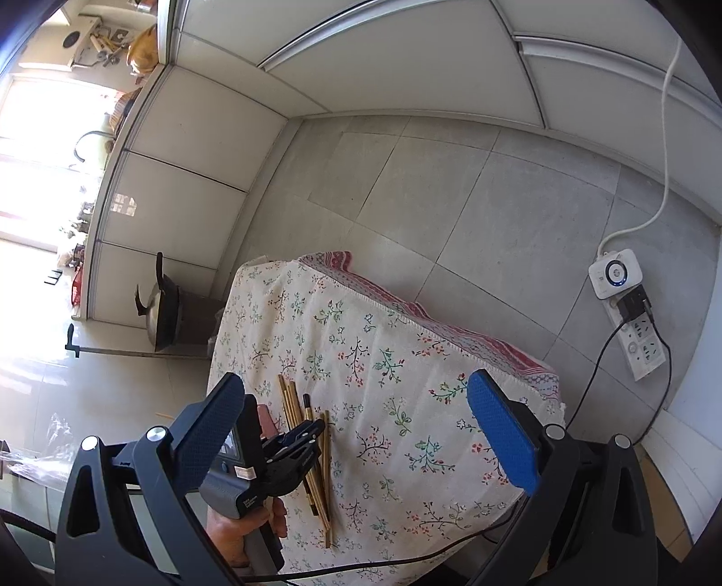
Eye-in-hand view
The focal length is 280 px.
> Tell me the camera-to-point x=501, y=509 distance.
about 175 millimeters
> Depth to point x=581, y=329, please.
about 350 millimeters
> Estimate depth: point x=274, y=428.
about 426 millimeters
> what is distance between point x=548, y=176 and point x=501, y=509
about 556 millimeters
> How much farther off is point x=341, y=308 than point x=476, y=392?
about 261 millimeters
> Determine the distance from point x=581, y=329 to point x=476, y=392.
about 411 millimeters
